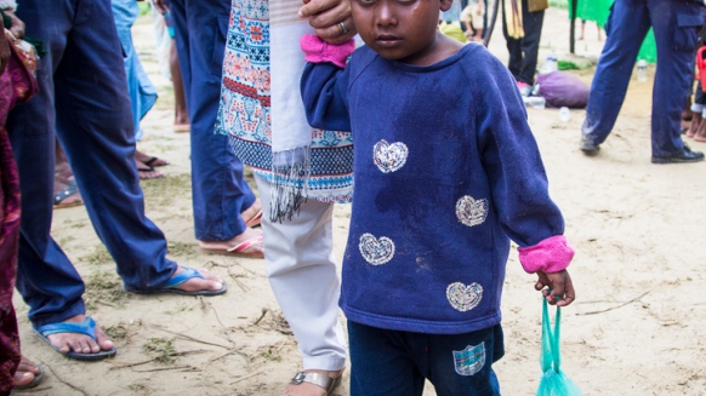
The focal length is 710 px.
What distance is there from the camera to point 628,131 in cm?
590

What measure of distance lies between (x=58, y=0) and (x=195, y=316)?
128 cm

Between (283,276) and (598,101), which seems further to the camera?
(598,101)

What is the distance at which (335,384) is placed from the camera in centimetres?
237

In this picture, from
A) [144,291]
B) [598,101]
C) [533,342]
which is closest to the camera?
[533,342]

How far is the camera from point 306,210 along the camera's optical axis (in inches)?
81.5

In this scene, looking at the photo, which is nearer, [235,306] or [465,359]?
[465,359]

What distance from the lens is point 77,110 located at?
9.07 ft

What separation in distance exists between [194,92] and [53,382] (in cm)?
130

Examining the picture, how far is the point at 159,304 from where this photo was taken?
3.10m

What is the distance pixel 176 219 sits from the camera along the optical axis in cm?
414

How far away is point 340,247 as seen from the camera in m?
3.65

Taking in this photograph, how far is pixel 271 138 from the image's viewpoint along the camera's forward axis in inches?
78.4

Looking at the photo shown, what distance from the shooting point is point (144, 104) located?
5057mm

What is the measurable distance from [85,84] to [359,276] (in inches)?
64.3

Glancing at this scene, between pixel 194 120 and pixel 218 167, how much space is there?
10.0 inches

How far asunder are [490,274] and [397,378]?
339 millimetres

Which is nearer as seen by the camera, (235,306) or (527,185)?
(527,185)

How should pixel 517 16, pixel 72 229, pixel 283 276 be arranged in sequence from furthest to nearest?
pixel 517 16 → pixel 72 229 → pixel 283 276

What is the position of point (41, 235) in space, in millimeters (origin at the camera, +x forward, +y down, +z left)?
(2608, 133, 1076)

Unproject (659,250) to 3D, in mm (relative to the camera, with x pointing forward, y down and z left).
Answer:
(3404, 261, -1535)

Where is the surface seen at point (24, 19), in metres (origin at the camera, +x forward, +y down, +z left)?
(2.46, -0.58, 1.06)

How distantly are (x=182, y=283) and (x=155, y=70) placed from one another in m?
6.96
